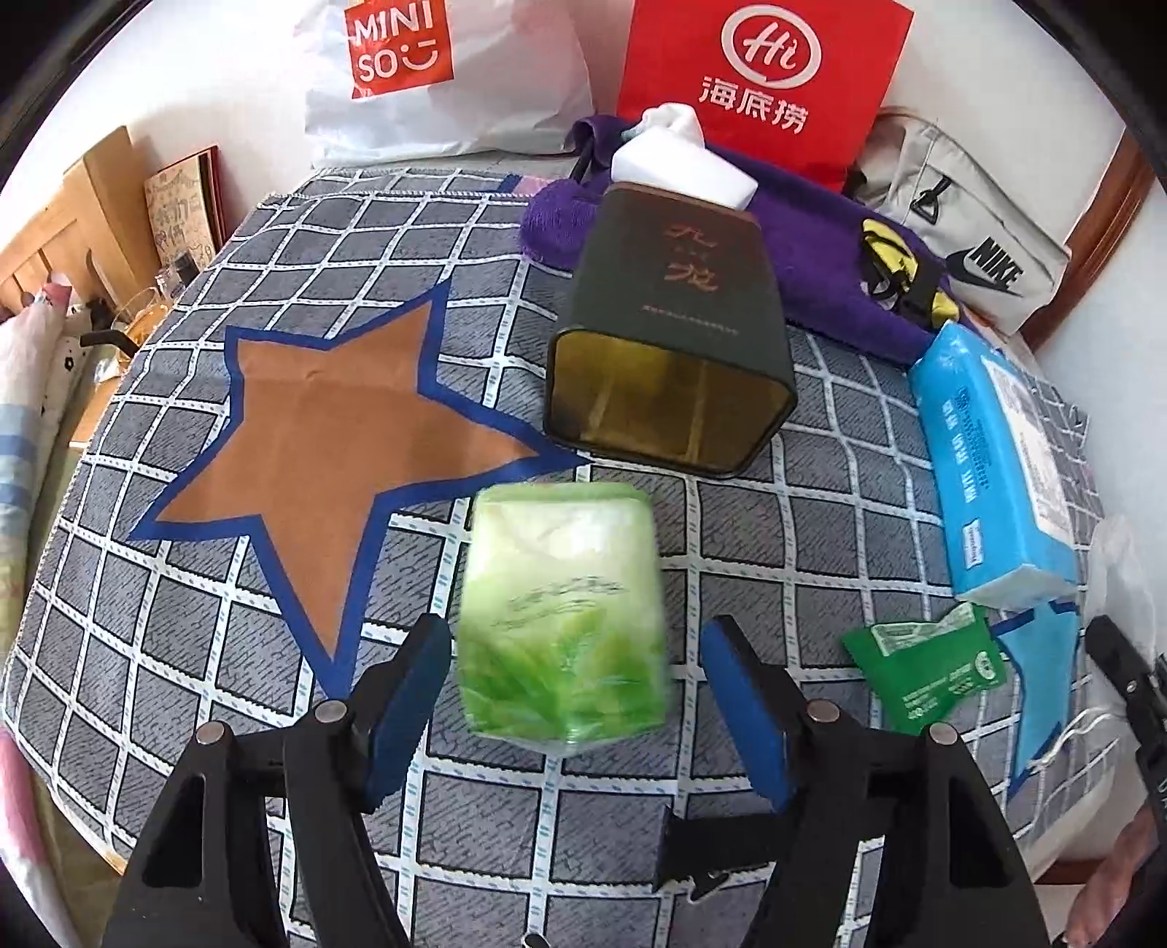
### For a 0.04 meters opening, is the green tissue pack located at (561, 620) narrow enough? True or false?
false

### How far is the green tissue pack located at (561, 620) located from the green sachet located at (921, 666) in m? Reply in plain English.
Close to 0.149 meters.

